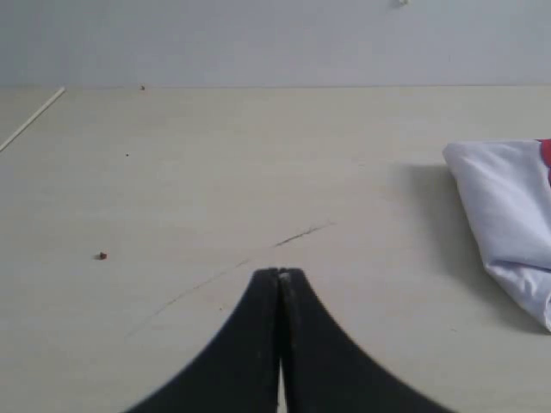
<question>What's the z-distance of point [232, 168] from the camera in centimeters?</question>
<answer>around 48.5 cm</answer>
<question>Where in the image can you see a thin dark scratch?</question>
<answer>[302, 234]</answer>
<question>Where along the depth axis is point [217, 60], counting from the camera in centimeters?</question>
<answer>around 64.3 cm</answer>
